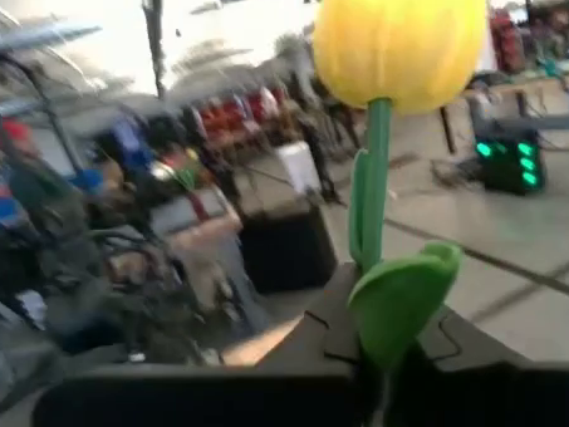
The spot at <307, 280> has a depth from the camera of 2.83m.
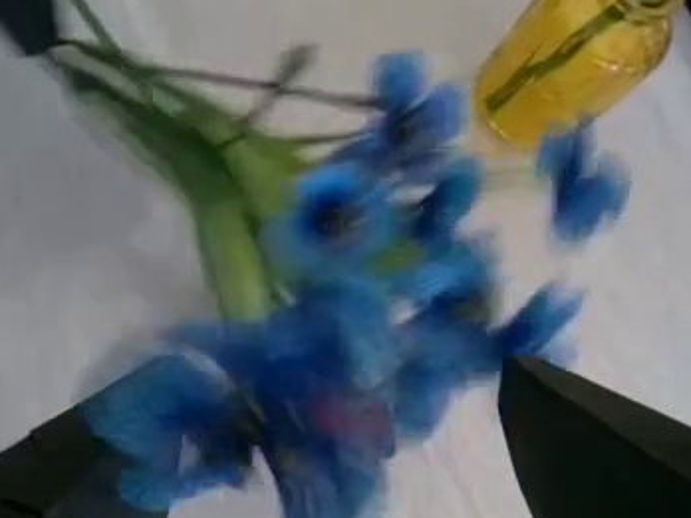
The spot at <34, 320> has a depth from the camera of 0.28m.
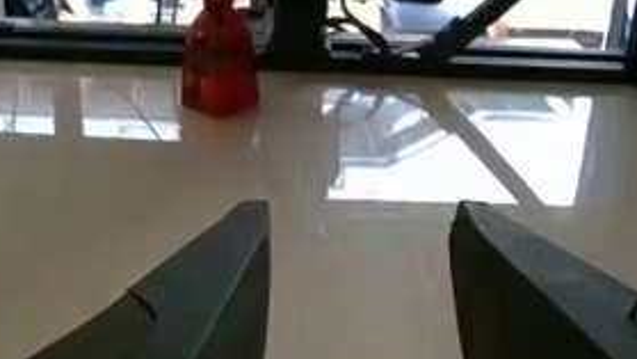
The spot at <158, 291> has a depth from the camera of 0.08m.
